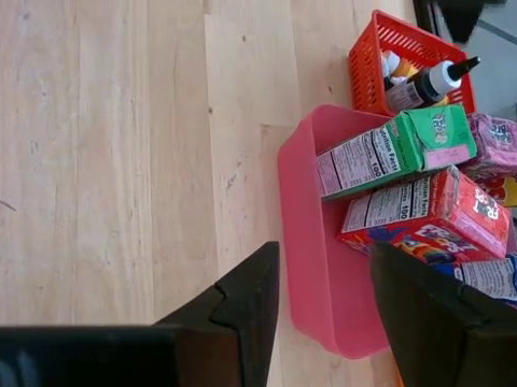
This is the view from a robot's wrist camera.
**Sideways adjustment for the red box at (429, 219)?
A) 3.3 inches left B) 3.3 inches right**
B

**Report the depth value at the red box at (429, 219).
A) 20.5 inches B) 44.8 inches C) 98.0 inches D) 9.4 inches**
D

**What is the fingertip distance to the pink plastic tray at (317, 247)?
A) 11.3 inches B) 2.7 inches C) 1.3 inches D) 5.5 inches**
D

**How far is the green cardboard food box at (396, 151) displaced sideways from the gripper fingers?
A) 2.4 inches right B) 2.4 inches left**
A

**How far forward, along the gripper's axis, is the green cardboard food box at (396, 151) from the tips of the jaws?
A) 5.3 inches B) 8.3 inches**
A

